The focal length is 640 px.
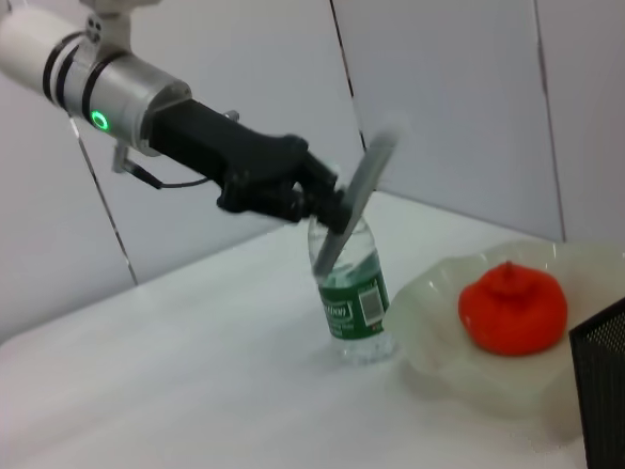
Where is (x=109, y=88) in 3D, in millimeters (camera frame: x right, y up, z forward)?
(-136, 98, 435)

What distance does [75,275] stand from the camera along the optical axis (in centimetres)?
89.7

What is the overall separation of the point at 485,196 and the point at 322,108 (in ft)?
1.025

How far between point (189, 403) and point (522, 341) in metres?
0.303

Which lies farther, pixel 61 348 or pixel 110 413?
pixel 61 348

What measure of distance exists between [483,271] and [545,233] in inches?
6.42

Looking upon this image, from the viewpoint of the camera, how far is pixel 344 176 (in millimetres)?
1037

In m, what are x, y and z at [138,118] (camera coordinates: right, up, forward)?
(-0.116, 0.077, 0.431)

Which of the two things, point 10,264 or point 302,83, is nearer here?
point 10,264

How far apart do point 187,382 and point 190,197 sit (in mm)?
367

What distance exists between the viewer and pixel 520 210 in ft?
2.467

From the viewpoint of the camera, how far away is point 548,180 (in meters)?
0.690

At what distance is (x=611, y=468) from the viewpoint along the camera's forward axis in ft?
1.246

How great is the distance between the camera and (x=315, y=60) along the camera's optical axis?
38.19 inches

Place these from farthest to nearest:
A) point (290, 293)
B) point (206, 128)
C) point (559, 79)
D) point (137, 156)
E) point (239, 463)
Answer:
1. point (137, 156)
2. point (290, 293)
3. point (559, 79)
4. point (239, 463)
5. point (206, 128)

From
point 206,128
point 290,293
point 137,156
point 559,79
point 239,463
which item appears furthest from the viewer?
point 137,156

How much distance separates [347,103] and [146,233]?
365mm

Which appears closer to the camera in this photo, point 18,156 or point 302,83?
point 18,156

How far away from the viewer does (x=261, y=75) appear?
94.0 centimetres

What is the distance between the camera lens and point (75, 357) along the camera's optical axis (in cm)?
75.7

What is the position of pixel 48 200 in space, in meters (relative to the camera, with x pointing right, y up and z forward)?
(-0.348, 0.045, 0.858)

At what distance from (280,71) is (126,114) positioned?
54.7 centimetres

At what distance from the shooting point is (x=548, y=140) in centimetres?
66.6
